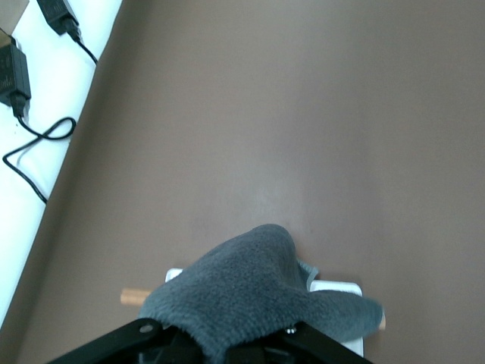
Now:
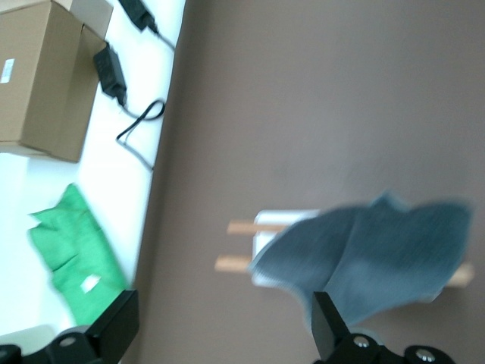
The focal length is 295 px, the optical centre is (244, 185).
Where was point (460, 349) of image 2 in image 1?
out of view
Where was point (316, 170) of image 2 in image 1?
[242, 222]
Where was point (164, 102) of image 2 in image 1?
[75, 121]
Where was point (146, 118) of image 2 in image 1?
[50, 137]
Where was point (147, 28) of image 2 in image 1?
[67, 33]
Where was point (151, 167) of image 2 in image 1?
[45, 197]
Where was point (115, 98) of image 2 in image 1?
[11, 107]
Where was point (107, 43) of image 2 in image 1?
[13, 40]
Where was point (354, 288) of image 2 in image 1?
out of view
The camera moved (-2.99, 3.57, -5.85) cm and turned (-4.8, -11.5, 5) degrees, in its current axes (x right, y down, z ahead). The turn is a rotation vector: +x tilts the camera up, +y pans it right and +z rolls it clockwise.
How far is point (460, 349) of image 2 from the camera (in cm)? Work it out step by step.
Same point in image 1: out of view, so can't triangulate
Depth ≈ 33.2 cm
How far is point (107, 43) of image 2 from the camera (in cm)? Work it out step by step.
Same point in image 1: (13, 40)
Lens distortion: small
With the camera's turn undone = (13, 40) rotated by (4.8, 11.5, -5) degrees = (79, 46)
Parallax in x = 79 - 107 = -28 px
Pixels from centre = 79 - 244 = -165 px
Depth = (focal length * move right - pixels from centre * move ahead) / parallax = (295 * (-2.99) - (-165) * (-5.85)) / (-28) = (-882.05 - 965.25) / (-28) = -1847.3 / (-28) = 66.0 cm
